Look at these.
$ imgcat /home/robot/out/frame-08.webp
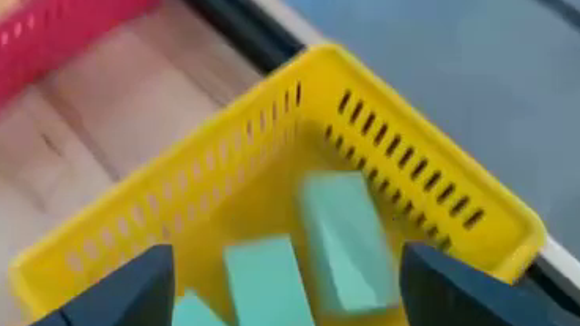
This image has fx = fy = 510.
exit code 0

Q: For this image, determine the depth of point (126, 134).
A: 25.2 centimetres
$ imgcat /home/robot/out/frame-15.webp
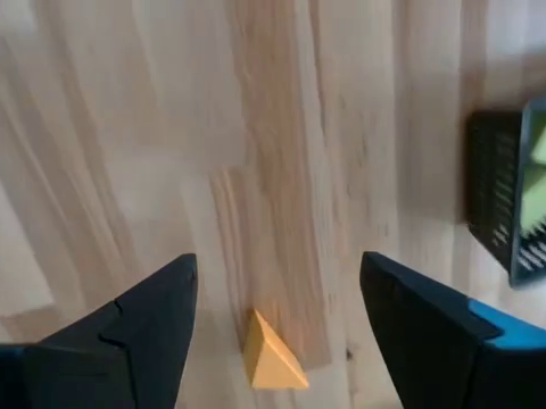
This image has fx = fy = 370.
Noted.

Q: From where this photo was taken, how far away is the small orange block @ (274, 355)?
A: 23.1 centimetres
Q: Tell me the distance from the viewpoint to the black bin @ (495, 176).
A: 22.5 centimetres
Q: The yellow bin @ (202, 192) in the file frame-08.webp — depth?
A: 21.9 centimetres
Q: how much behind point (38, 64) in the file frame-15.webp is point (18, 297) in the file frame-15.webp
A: 3.3 centimetres
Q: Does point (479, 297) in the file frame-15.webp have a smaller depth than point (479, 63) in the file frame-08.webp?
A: Yes
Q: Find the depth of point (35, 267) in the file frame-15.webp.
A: 19.7 centimetres
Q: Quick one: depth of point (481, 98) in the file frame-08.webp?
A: 115.4 centimetres
